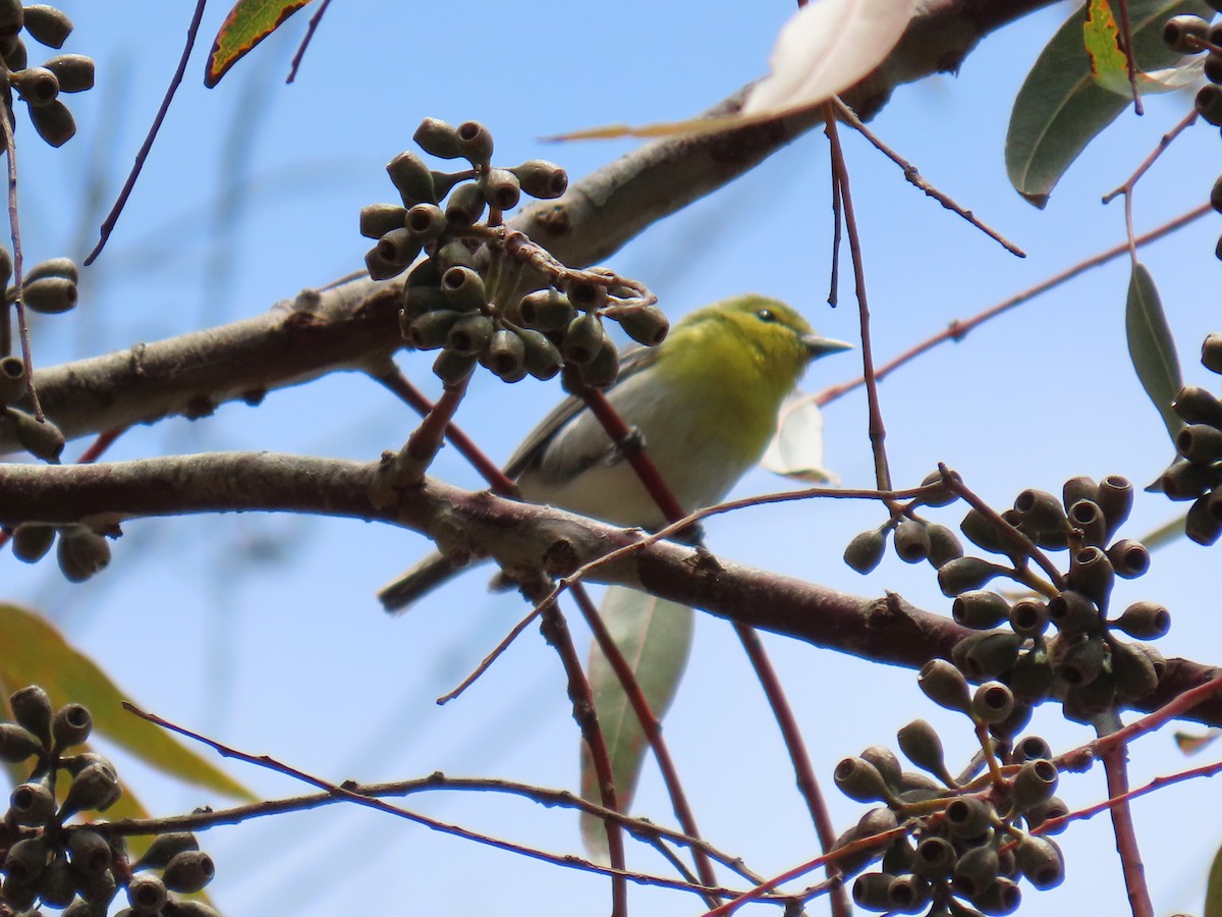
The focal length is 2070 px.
| camera depth of the gum nut cluster at column 468, row 269 (inches) | 16.7 |
| the surface at column 445, row 504/the surface at column 1082, row 569 closer to camera | surface at column 1082, row 569 |
| the green gum nut at column 986, row 654 observed depth (inches) | 16.6 |
| the thin twig at column 921, row 179 distance from lens (inches) | 18.1 |
| camera-to-surface at column 443, row 258 distance (inches) | 16.9 |
| depth to the surface at column 684, row 578 (inches) | 18.6 |
